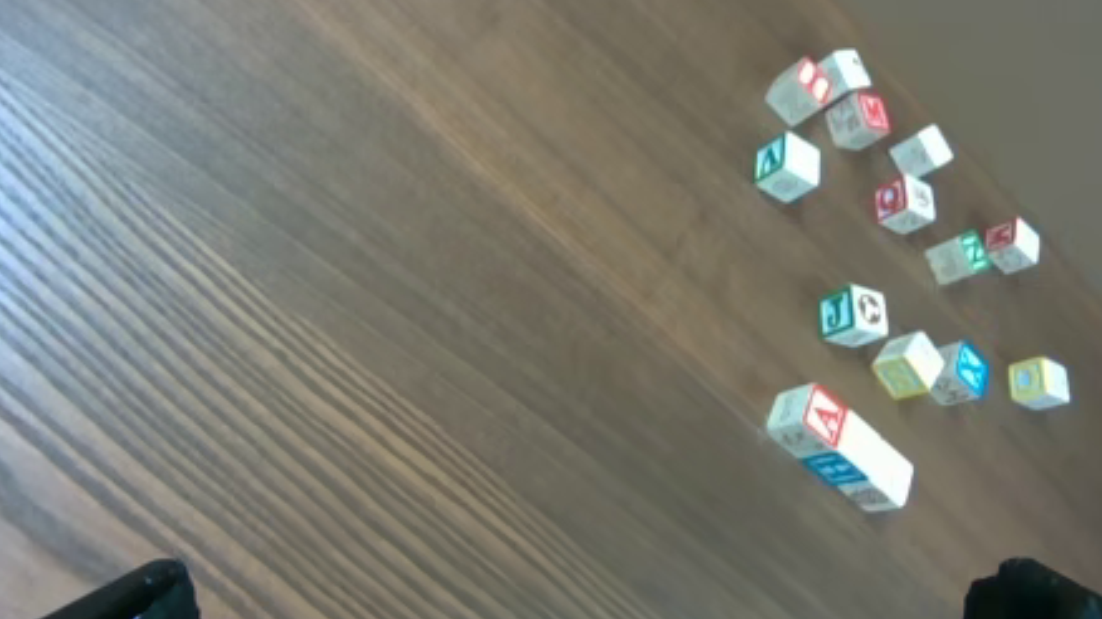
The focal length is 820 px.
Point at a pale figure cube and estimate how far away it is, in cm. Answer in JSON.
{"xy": [907, 366], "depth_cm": 52.9}
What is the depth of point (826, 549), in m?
0.47
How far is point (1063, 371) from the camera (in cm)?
62.4
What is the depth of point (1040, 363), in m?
0.62
